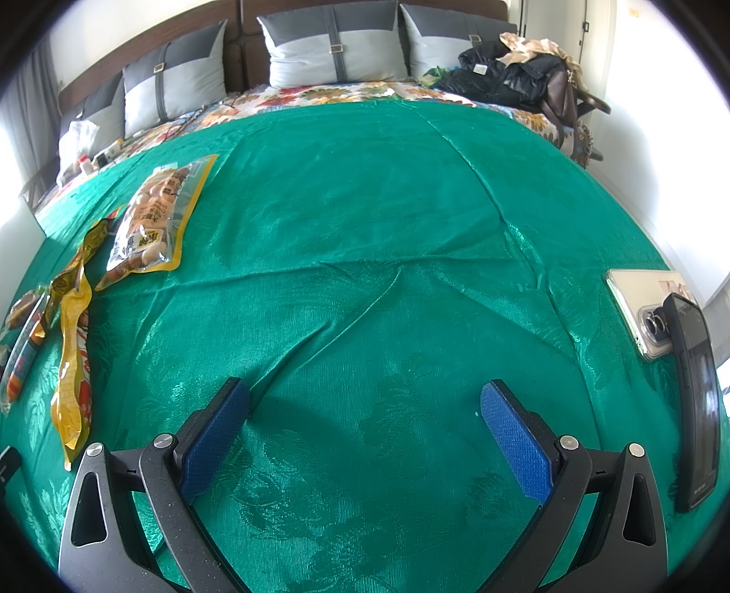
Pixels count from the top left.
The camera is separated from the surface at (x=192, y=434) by 6.8 cm.
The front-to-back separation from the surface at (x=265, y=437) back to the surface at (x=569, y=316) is 2.9 cm.
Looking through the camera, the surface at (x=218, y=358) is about 12.1 cm away.
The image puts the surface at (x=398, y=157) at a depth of 23.6 cm.
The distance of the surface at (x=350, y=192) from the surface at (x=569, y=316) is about 17.0 cm.
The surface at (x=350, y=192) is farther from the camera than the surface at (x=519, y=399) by 9.1 cm.
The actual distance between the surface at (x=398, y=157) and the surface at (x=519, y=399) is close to 22.4 cm.
